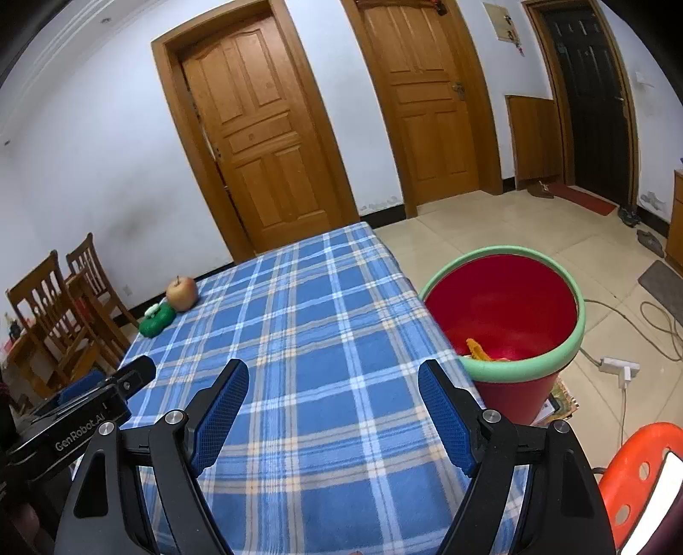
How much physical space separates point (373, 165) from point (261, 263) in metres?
1.447

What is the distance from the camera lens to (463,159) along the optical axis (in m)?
1.901

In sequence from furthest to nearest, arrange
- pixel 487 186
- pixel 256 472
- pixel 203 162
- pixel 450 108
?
1. pixel 487 186
2. pixel 450 108
3. pixel 203 162
4. pixel 256 472

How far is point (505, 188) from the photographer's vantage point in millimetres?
1869

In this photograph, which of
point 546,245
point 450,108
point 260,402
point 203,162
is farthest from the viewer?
point 450,108

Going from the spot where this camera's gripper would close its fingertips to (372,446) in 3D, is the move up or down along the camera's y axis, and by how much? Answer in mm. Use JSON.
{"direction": "down", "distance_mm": 83}

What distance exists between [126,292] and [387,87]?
272.2 cm

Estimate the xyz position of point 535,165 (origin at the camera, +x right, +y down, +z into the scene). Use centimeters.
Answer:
(186.0, -118.1, 171.8)

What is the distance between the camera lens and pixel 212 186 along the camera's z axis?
62.65 inches

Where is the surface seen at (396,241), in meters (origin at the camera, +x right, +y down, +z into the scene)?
(0.392, -0.327, 1.666)

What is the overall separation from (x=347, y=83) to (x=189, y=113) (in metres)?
1.116

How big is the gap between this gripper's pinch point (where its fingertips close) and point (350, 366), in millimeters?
128

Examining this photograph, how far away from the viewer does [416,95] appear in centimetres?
156.6

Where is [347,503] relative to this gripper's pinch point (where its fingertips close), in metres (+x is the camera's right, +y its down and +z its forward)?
(0.007, 0.113, 0.013)

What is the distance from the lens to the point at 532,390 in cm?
21.8

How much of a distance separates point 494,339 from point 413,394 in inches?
13.13

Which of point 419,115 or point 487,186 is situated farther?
point 487,186

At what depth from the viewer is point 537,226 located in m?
1.325

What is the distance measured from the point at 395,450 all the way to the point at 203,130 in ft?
7.179

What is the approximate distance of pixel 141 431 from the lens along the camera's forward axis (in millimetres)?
62

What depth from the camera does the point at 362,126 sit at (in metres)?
1.503

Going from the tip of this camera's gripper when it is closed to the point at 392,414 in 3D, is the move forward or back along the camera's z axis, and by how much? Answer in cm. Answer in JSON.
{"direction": "forward", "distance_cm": 6.6}

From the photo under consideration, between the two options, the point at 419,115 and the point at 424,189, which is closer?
the point at 419,115

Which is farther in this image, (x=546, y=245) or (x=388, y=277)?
(x=546, y=245)

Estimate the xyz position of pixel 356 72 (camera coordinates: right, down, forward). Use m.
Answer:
(0.133, -1.444, 1.283)

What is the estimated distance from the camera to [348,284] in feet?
1.235

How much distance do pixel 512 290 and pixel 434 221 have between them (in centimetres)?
152.5
